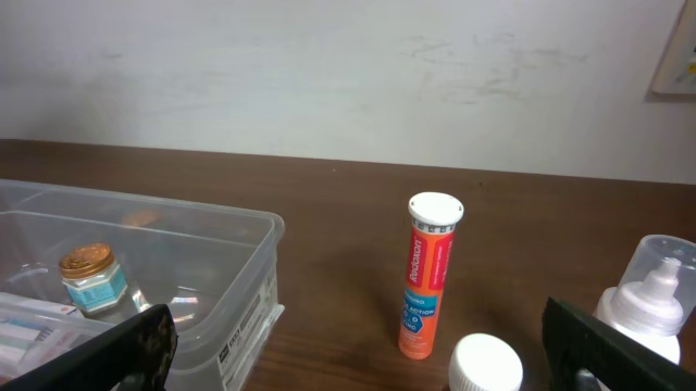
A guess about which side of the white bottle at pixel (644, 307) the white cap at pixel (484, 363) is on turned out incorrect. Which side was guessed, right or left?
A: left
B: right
B
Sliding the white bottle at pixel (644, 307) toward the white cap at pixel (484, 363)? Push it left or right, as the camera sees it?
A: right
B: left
B
